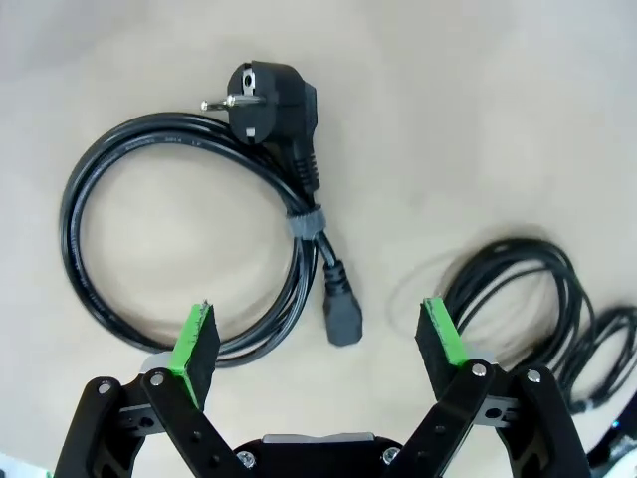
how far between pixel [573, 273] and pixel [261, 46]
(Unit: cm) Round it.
26 cm
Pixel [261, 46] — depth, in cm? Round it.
16 cm
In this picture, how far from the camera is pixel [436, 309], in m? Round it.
0.13 m
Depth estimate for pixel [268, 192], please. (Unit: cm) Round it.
19 cm
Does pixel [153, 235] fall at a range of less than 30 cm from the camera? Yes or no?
yes
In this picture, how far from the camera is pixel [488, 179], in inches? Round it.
8 in
